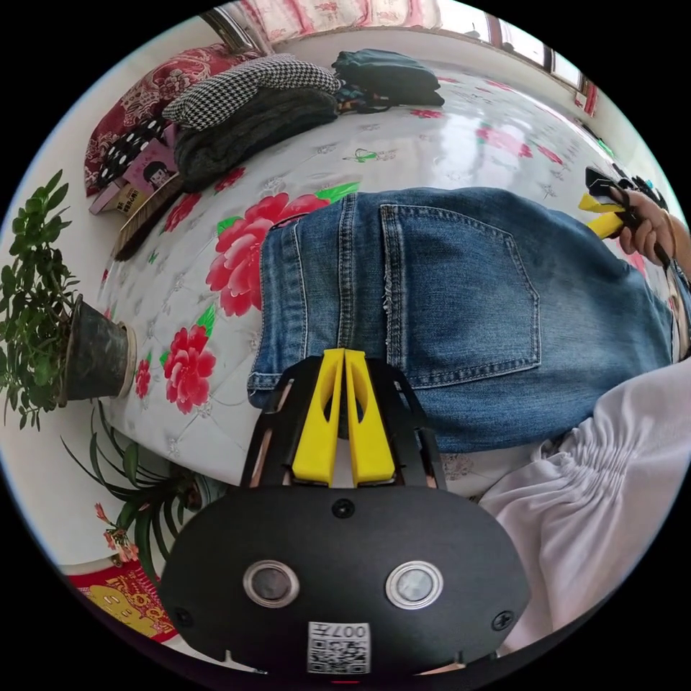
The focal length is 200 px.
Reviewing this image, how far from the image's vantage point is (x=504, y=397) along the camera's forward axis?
0.441 ft

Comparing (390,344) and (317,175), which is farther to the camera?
(317,175)

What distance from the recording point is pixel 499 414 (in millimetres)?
131

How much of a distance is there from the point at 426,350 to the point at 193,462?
35.9 centimetres

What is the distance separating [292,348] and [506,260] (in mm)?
232

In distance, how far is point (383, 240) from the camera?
159 mm

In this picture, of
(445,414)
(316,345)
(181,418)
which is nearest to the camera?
(445,414)

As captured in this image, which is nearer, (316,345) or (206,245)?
(316,345)

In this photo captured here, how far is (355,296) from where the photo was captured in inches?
6.74

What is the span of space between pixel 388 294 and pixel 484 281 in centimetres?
9.2

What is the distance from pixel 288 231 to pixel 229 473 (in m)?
0.310

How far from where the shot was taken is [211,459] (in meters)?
0.224

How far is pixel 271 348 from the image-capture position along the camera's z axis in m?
0.180

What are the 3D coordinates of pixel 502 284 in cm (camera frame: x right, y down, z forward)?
(14.8, -6.3, 15.5)

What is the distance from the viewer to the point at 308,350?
178 millimetres

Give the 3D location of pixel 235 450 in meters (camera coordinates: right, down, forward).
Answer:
(-0.143, 0.127, 0.215)

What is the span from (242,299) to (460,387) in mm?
274

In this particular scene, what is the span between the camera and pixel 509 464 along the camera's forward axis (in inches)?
5.97

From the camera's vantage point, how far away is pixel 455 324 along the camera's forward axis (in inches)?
5.99

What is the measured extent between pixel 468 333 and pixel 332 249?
0.457 ft

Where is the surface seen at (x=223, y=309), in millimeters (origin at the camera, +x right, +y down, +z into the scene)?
(-177, -58, 255)

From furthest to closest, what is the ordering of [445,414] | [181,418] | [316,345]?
1. [181,418]
2. [316,345]
3. [445,414]
